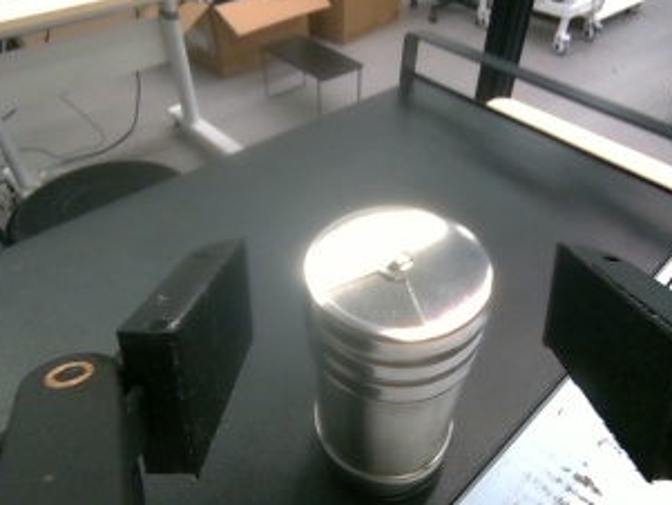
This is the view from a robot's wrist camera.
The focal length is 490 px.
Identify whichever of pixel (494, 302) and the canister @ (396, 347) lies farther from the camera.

I think pixel (494, 302).

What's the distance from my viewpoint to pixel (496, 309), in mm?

Maybe 193 mm.

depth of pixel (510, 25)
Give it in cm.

The depth is 119.1 cm.

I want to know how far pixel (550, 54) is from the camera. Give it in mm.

2331 mm from the camera.

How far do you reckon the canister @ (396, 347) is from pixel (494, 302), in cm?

Best guess: 11.9 cm.

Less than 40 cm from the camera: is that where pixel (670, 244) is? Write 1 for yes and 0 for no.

1

